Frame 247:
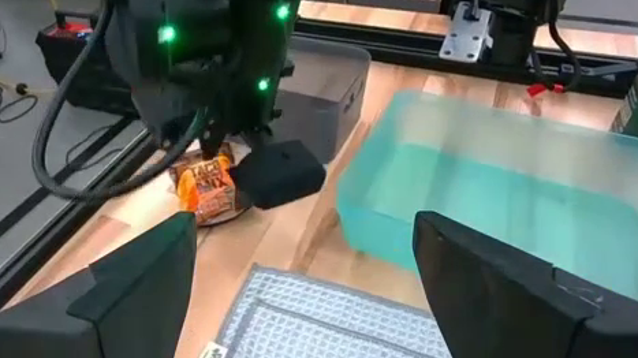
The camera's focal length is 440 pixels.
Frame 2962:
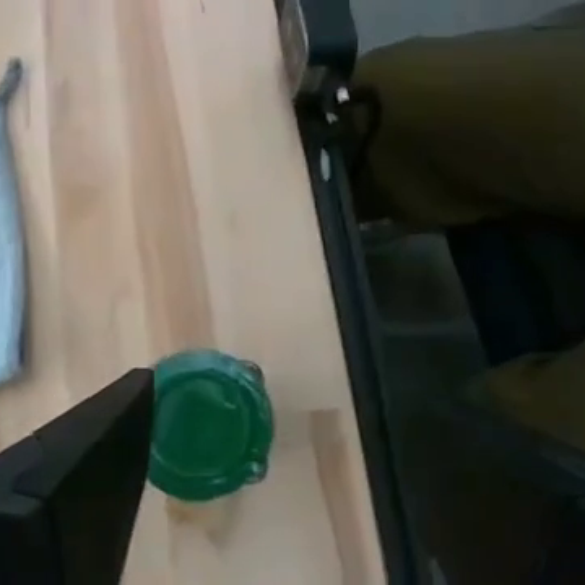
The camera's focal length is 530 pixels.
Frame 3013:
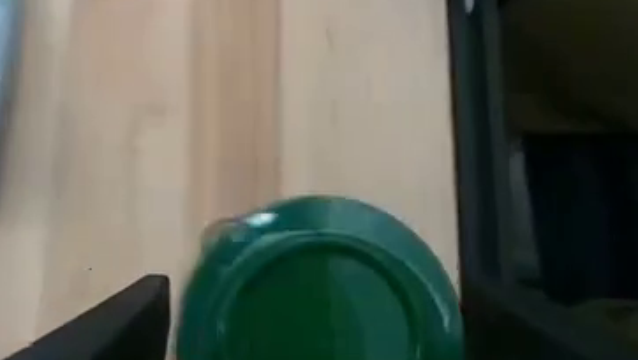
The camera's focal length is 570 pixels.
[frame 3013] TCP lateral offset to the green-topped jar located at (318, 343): left: 2 millimeters
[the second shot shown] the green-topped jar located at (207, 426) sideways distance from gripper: left: 15 millimeters
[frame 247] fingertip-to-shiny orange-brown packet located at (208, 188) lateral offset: left: 73 millimeters
